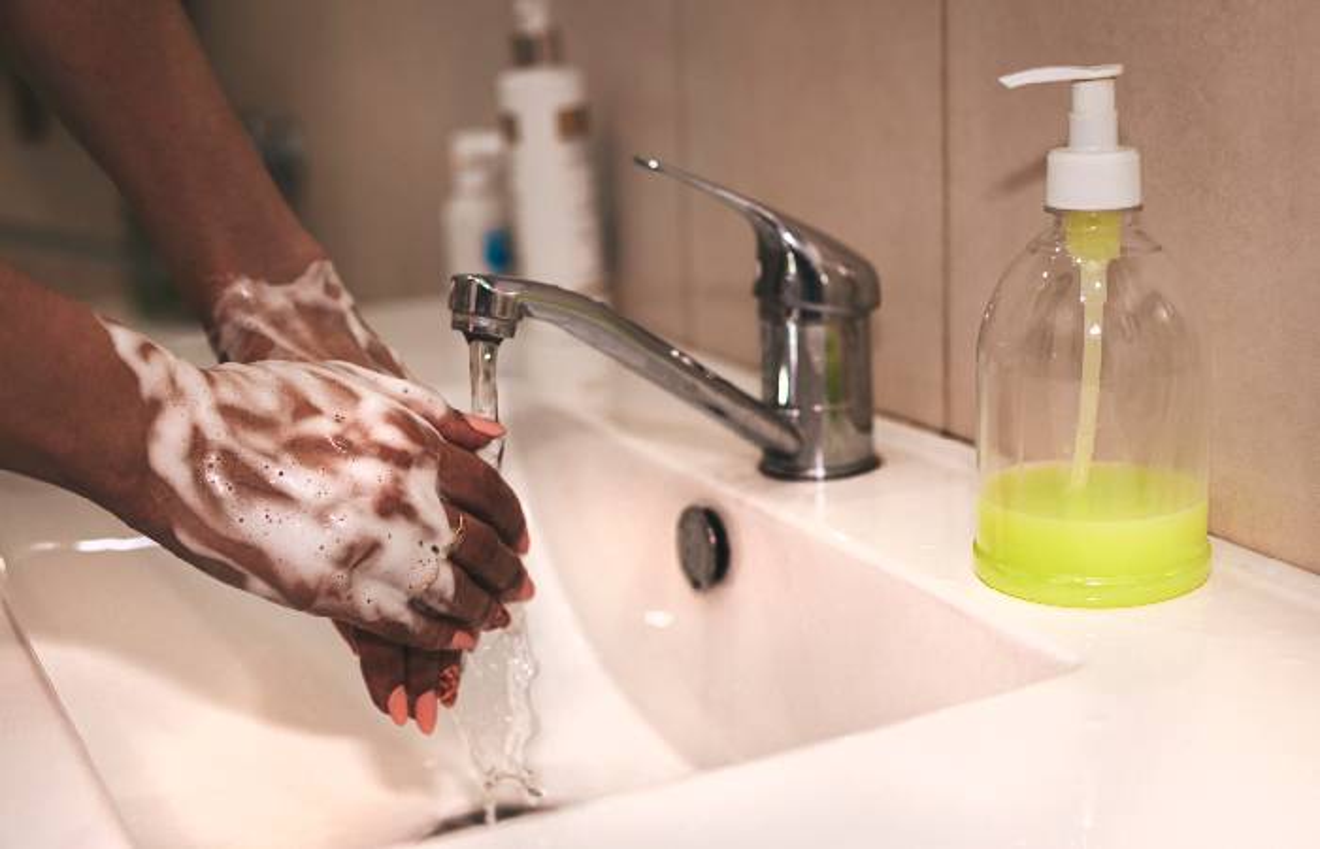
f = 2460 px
Estimate the camera's range to the soap dispenser.
83.6 centimetres.

Measure the straight-line distance from pixel (721, 591) to the soap dispenser at pixel (1090, 389).
21.2 centimetres.

Pixel (721, 591) and pixel (1228, 610): which one is nearer to the camera?
Pixel (1228, 610).

Looking at this photo, what's the depth of pixel (958, 580)?
86.2 centimetres.

Please report the distance between the lens and pixel (259, 419).
81.9 centimetres.

Distance, pixel (958, 580) to pixel (259, 419)?
24.8 centimetres.

